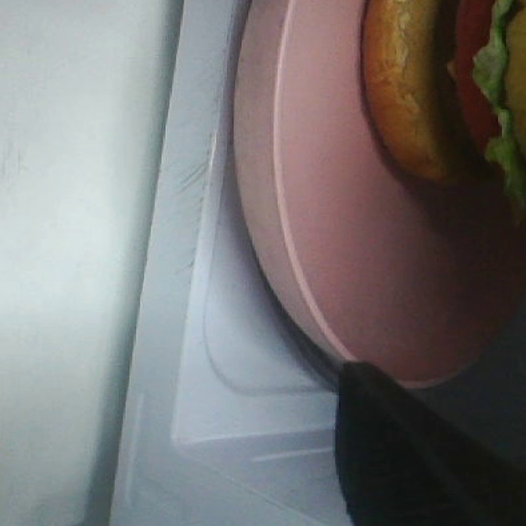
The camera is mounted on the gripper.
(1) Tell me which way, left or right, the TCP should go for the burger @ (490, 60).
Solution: right
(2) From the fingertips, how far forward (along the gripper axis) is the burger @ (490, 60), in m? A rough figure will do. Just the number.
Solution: 0.13
